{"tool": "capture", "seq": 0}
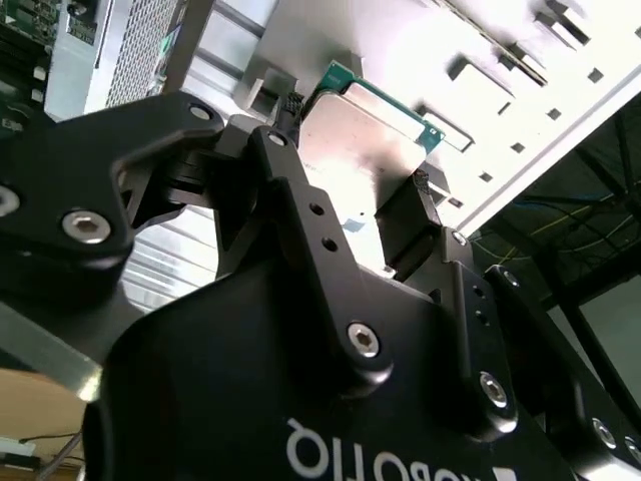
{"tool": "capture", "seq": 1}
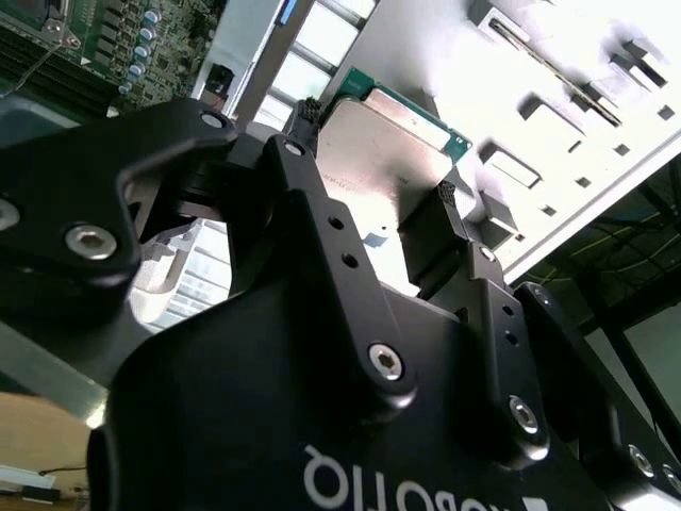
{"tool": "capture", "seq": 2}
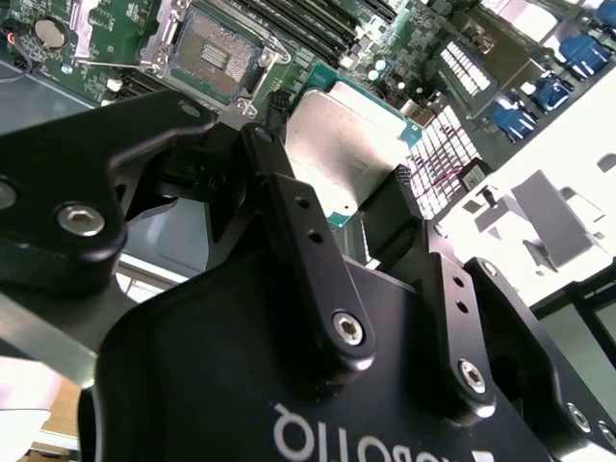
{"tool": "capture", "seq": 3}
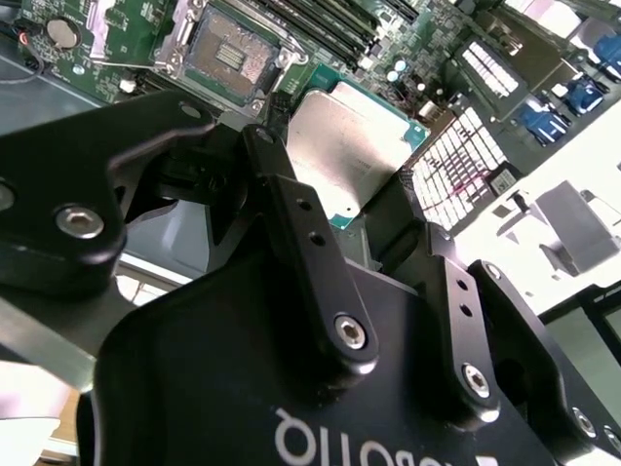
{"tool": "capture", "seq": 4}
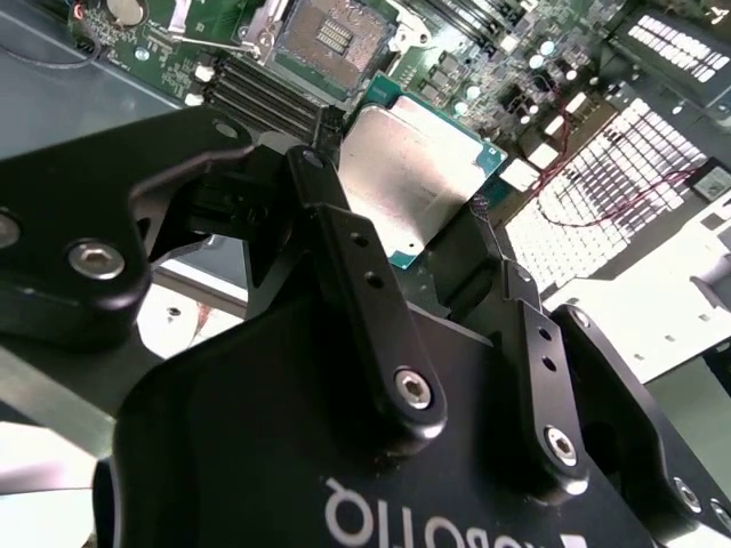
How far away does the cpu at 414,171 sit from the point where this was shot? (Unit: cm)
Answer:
14.7 centimetres
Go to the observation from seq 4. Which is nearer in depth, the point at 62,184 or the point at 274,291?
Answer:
the point at 62,184
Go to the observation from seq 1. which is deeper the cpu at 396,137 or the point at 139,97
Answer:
the point at 139,97
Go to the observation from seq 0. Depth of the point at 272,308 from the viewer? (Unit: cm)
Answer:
7.6 centimetres
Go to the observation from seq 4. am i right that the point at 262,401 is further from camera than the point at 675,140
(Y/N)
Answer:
N
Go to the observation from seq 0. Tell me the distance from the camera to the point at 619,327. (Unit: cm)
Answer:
119.6 centimetres
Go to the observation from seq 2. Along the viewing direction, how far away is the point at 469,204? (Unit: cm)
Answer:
20.6 centimetres
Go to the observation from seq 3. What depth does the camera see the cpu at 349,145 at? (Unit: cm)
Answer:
14.6 centimetres
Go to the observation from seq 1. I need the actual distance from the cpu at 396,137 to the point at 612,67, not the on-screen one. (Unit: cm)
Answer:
27.4 centimetres
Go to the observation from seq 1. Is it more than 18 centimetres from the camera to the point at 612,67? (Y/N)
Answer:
Y
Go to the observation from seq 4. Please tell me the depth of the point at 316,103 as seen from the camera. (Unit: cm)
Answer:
30.3 centimetres
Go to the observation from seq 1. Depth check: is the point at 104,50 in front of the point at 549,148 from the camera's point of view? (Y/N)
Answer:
Y
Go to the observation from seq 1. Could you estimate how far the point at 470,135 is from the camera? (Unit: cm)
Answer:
35.4 centimetres
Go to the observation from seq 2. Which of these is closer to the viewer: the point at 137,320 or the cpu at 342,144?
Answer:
the point at 137,320
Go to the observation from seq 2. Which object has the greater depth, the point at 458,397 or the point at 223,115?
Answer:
the point at 223,115
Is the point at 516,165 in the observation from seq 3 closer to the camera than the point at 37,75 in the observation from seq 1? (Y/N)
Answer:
Y
